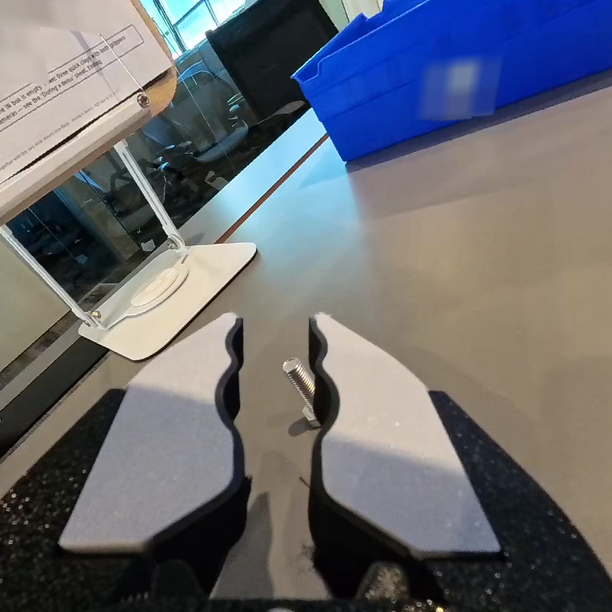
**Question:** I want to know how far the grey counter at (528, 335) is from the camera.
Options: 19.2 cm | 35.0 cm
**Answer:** 19.2 cm

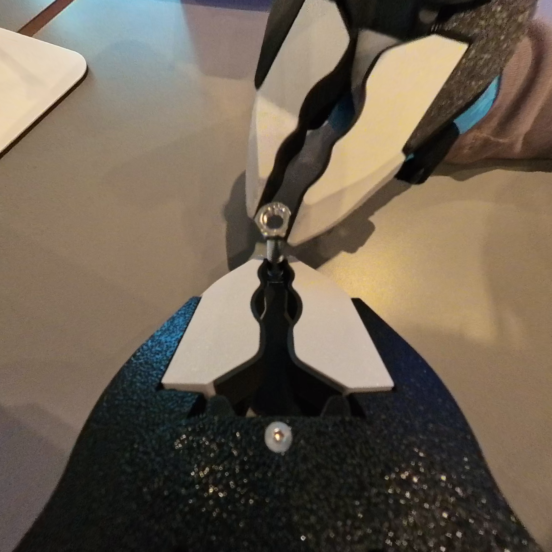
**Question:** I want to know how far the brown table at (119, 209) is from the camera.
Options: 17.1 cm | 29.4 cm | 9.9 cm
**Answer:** 17.1 cm

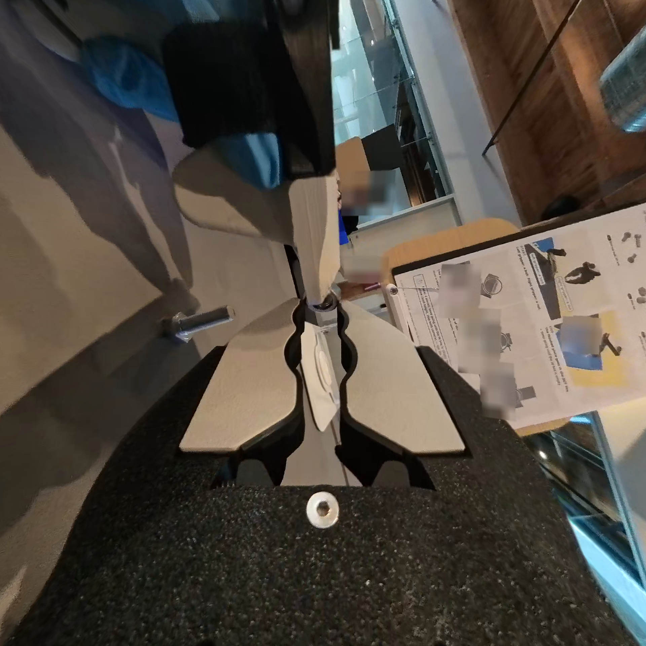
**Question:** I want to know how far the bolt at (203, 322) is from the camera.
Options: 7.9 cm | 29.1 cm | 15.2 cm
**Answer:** 15.2 cm

